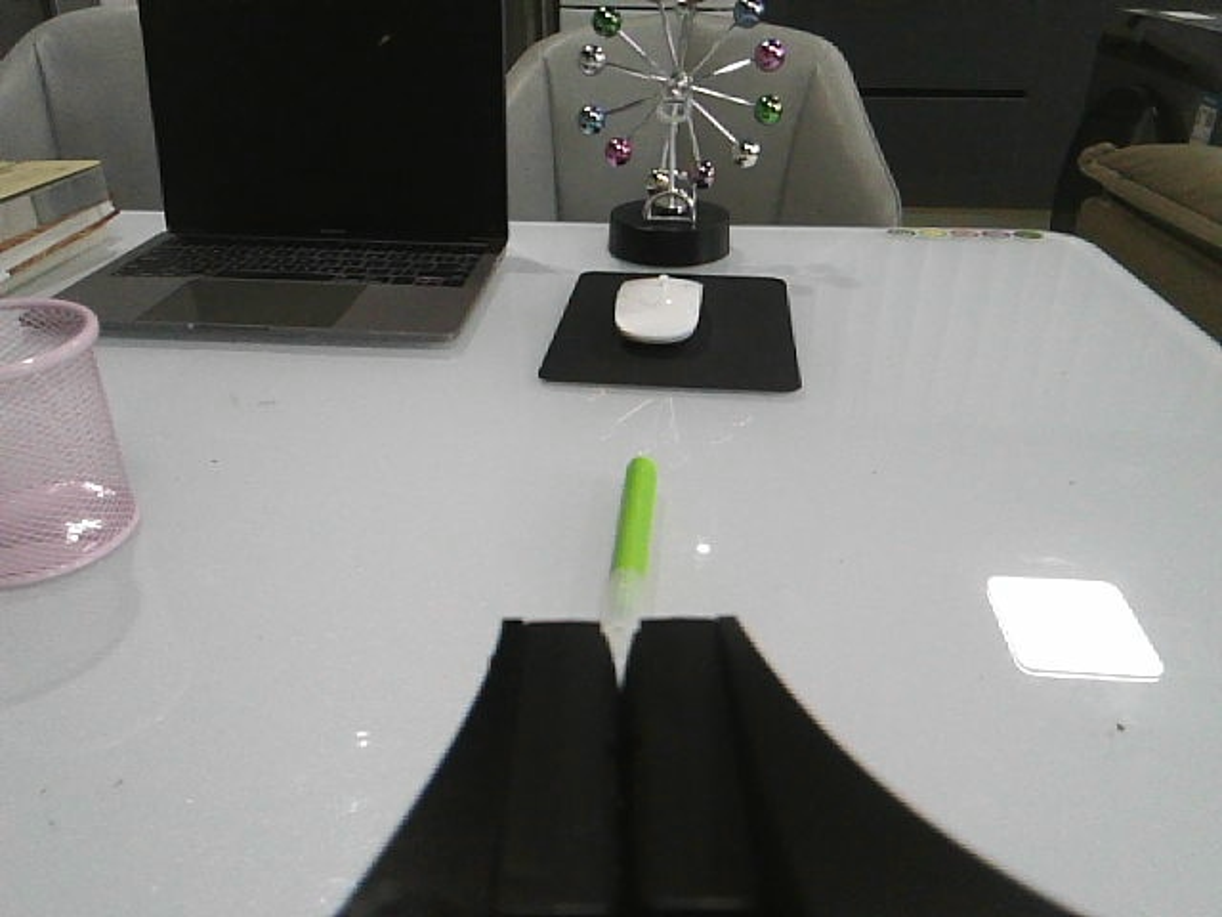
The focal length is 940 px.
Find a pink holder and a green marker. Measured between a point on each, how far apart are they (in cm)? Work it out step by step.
Pink holder: at (65, 495), depth ~ 40.4 cm
Green marker: at (631, 562), depth ~ 40.0 cm
Difference in the image plane ~ 24.3 cm
Depth difference = 40.4 - 40.0 = 0.4 cm
Straight-line distance = sqrt(difference in the image plane**2 + depth difference**2) = sqrt(24.3**2 + 0.4**2) = 24.3 cm
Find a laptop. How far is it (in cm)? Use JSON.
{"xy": [329, 132], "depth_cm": 79.1}
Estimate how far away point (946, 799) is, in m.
0.309
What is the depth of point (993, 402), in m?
0.562
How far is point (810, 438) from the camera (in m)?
0.523
